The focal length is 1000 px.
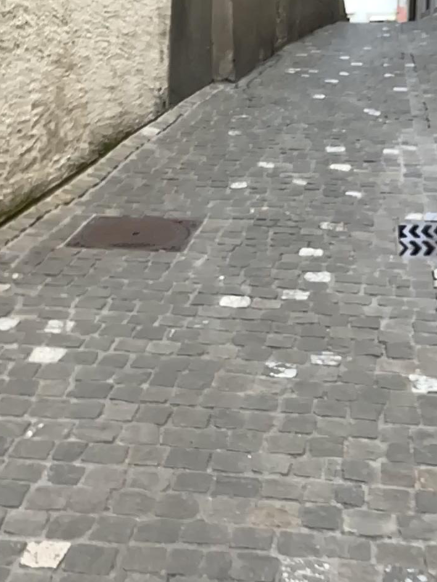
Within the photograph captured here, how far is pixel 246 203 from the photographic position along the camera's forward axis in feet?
15.4

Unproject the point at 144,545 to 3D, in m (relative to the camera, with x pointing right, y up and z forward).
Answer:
(-0.16, -0.55, 2.16)

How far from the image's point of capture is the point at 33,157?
15.0ft

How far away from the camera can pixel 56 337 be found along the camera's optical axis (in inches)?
126

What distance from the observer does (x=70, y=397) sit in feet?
9.24

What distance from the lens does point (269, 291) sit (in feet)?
11.8

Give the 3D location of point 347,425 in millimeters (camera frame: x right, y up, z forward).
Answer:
(349, -362, 2663)

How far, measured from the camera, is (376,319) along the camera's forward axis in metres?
3.35

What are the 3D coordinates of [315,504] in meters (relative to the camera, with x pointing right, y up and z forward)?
(0.23, -0.50, 2.30)

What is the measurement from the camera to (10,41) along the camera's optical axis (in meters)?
4.27

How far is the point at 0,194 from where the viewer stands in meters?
4.23

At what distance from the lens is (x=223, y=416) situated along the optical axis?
2.71 metres
